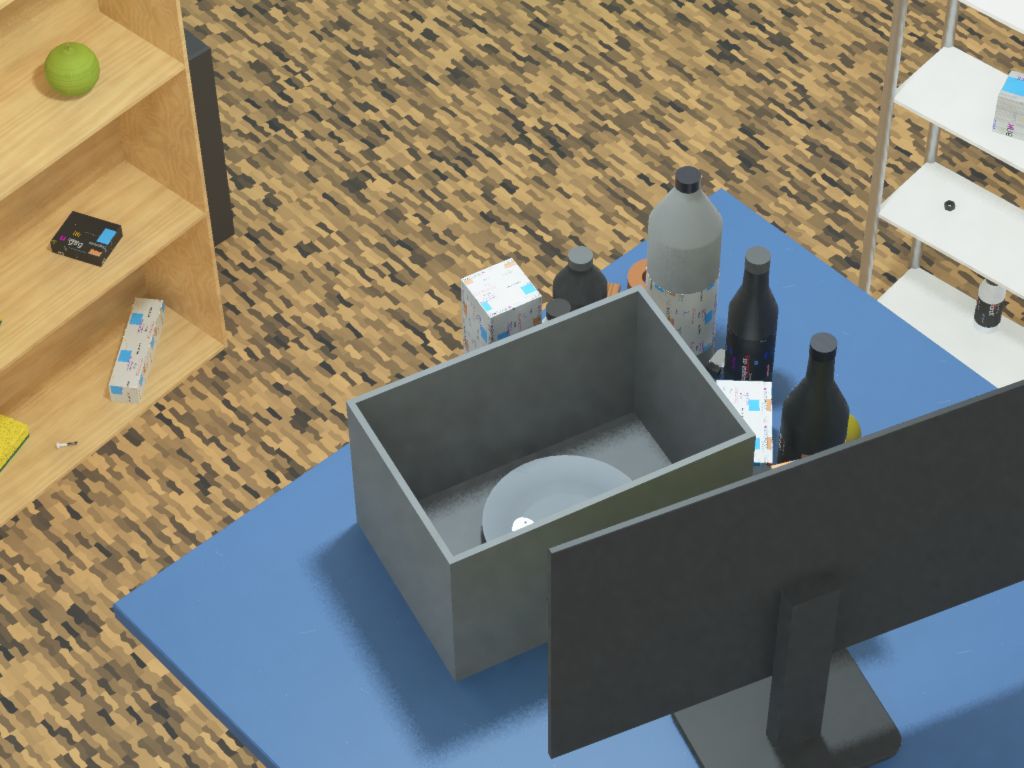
1. Estimate depth: the bottle at (686, 261). (Unit: centimetres)
311 centimeters
2. Find the depth of the monitor at (785, 592). (Unit: centimetres)
271 centimeters
3. Looking at this photo, what's the depth of the plug at (716, 363)? (Unit: centimetres)
327 centimeters
4. Compared to the spot at pixel (553, 407), how much farther from the lens is the spot at pixel (71, 568)? (Unit: centimetres)
92 centimeters
